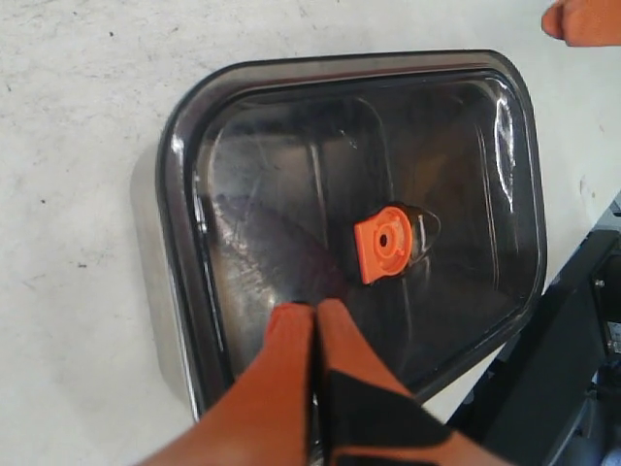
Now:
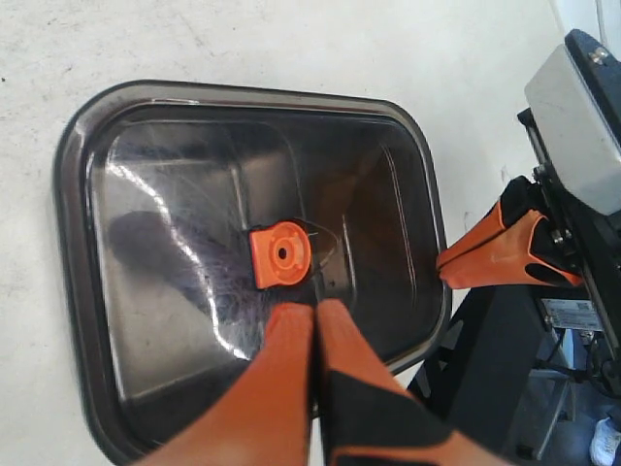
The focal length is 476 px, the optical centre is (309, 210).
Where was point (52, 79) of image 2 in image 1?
[159, 38]
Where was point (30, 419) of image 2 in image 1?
[107, 393]
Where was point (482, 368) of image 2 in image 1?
[535, 385]
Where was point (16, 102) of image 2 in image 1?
[121, 59]
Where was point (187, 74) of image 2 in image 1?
[288, 46]
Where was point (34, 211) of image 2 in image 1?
[130, 177]
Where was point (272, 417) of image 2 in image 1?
on the gripper
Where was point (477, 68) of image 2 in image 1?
[571, 68]
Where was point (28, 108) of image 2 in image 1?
[133, 67]
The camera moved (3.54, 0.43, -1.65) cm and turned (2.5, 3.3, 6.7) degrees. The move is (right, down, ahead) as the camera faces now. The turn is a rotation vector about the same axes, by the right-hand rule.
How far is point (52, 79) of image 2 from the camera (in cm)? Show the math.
Same point in image 1: (159, 38)
Lens distortion: small
Without the rotation = (159, 38) rotated by (-2.5, -3.3, -6.7) degrees = (113, 78)
Parallax in x = 113 − 52 = 61 px
Pixels from centre = 113 − 309 = -196 px
Depth = (focal length × move right − pixels from centre × move ahead) ÷ parallax = (476 × 3.54 − (-196) × (-1.65)) ÷ 61 = (1685.04 − 323.4) ÷ 61 = 1361.64 ÷ 61 = 22.3 cm
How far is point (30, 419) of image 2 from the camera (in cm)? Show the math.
Same point in image 1: (107, 393)
Lens distortion: small
Without the rotation = (107, 393) rotated by (-2.5, -3.3, -6.7) degrees = (95, 448)
Parallax in x = 95 − 30 = 65 px
Pixels from centre = 95 − 309 = -214 px
Depth = (focal length × move right − pixels from centre × move ahead) ÷ parallax = (476 × 3.54 − (-214) × (-1.65)) ÷ 65 = (1685.04 − 353.1) ÷ 65 = 1331.94 ÷ 65 = 20.5 cm
